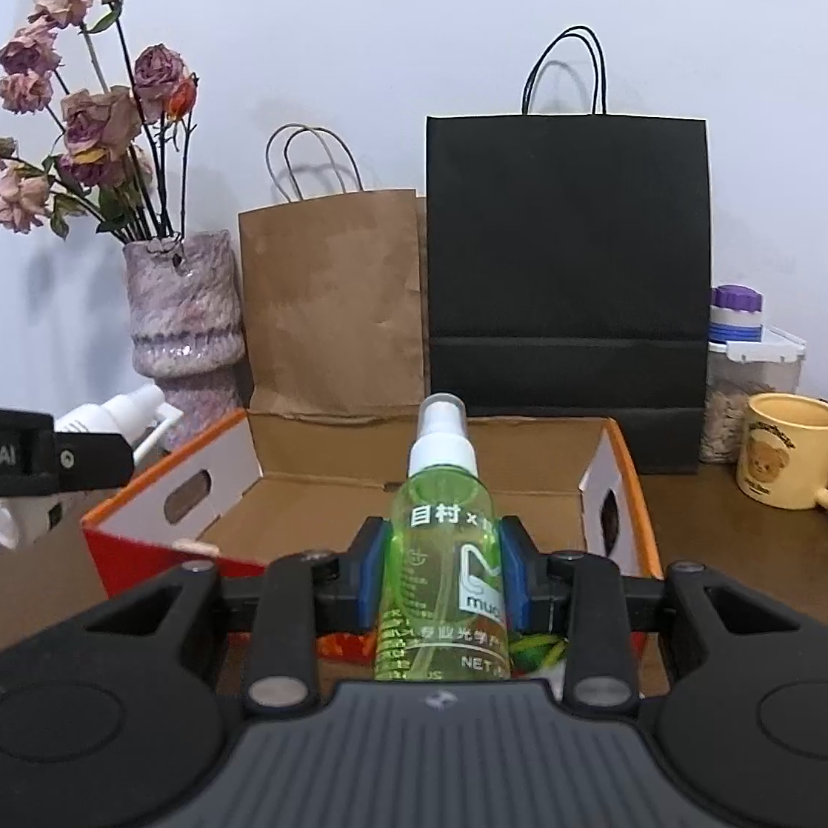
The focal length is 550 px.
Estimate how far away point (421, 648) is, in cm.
10.3
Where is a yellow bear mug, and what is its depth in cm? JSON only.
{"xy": [793, 438], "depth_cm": 38.8}
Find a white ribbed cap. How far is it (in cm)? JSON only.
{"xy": [443, 441], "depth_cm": 16.3}
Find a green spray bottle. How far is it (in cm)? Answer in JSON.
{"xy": [443, 618], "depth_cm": 10.8}
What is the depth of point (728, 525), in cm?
39.4
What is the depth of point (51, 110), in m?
0.575
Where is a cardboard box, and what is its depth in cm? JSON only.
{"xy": [258, 488], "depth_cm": 49.1}
